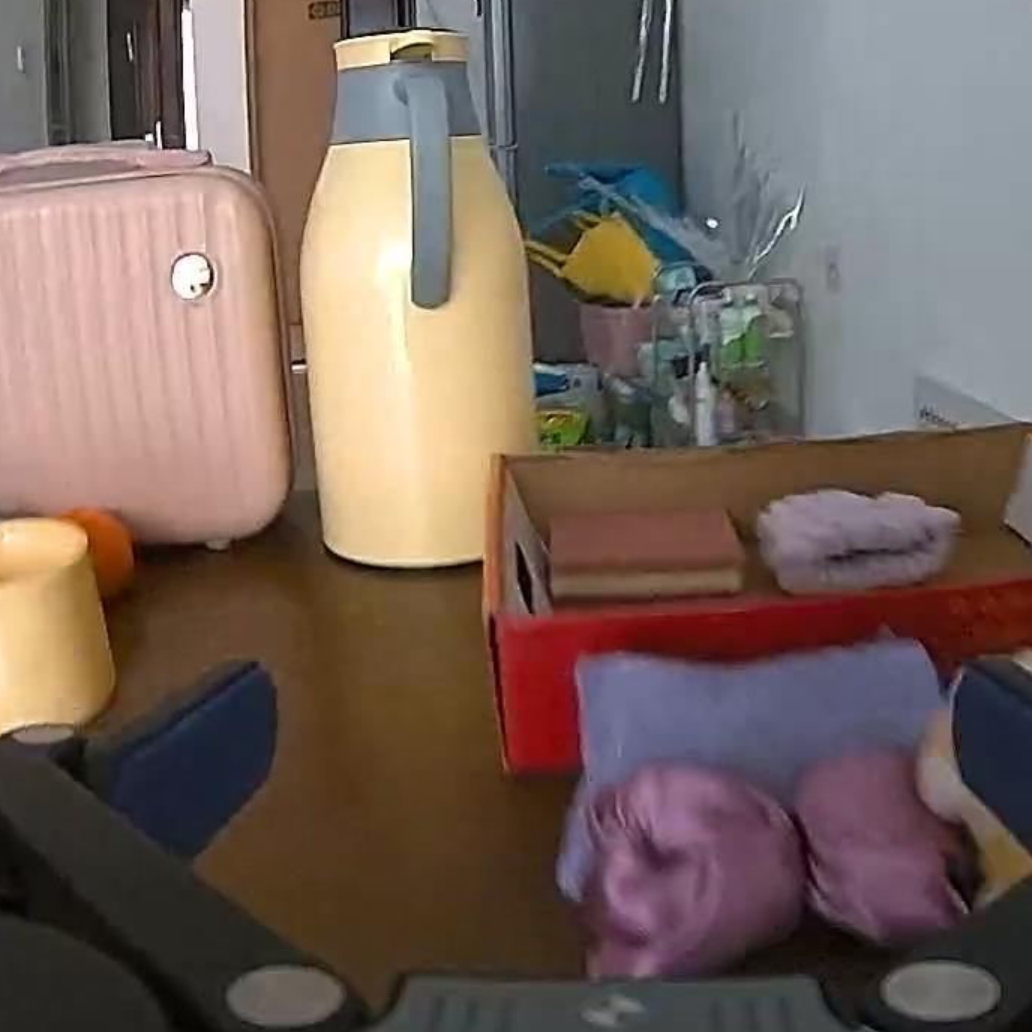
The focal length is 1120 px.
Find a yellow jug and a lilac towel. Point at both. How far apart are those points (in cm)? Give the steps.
Yellow jug: at (414, 323), depth ≈ 61.3 cm
Lilac towel: at (858, 539), depth ≈ 58.6 cm
Offset across the image ≈ 26.7 cm
Depth offset = 61.3 − 58.6 = 2.7 cm
Straight-line distance = √(offset across the image² + depth offset²) = √(26.7² + 2.7²) = 26.8 cm
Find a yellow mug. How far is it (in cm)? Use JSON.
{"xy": [2, 626], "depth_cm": 42.6}
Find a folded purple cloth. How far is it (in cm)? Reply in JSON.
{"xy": [755, 702], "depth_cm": 37.8}
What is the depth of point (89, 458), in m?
0.630
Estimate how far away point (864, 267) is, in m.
2.021
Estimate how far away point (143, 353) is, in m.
0.626
